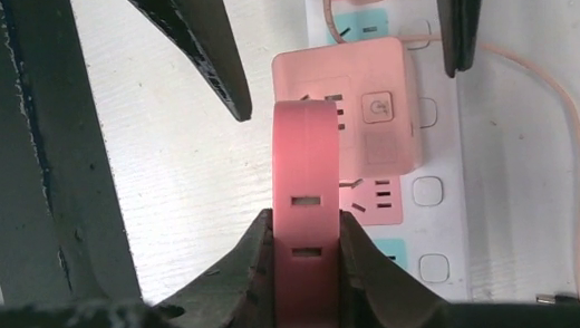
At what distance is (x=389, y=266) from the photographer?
0.10m

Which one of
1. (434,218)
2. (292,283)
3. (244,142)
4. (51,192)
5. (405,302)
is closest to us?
(405,302)

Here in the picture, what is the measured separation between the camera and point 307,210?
124mm

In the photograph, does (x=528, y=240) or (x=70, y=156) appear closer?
(x=528, y=240)

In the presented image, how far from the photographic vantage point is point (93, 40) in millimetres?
350

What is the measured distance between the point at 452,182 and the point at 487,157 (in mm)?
36

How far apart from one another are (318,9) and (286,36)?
0.03 meters

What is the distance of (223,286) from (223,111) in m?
0.24

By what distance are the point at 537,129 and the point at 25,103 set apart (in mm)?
357

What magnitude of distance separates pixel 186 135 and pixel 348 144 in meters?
0.16

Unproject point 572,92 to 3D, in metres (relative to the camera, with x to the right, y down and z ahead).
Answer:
(0.152, -0.039, 0.250)

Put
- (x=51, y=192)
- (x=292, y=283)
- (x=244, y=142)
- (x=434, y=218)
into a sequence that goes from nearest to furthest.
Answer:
(x=292, y=283) → (x=434, y=218) → (x=244, y=142) → (x=51, y=192)

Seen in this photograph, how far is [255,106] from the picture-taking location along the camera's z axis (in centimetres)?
31.1

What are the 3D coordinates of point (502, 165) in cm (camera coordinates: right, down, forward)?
(11.9, 0.1, 26.4)

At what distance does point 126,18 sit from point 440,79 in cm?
22.1

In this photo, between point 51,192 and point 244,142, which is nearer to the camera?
point 244,142

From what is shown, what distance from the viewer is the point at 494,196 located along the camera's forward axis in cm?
26.6

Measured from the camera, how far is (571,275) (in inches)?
10.03

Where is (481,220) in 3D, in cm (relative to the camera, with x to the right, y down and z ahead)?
(10.9, 3.2, 26.9)

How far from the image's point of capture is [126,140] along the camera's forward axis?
0.34 meters

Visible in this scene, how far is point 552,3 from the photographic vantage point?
251mm

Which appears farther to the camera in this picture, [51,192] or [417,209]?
[51,192]

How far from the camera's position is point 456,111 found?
0.801ft
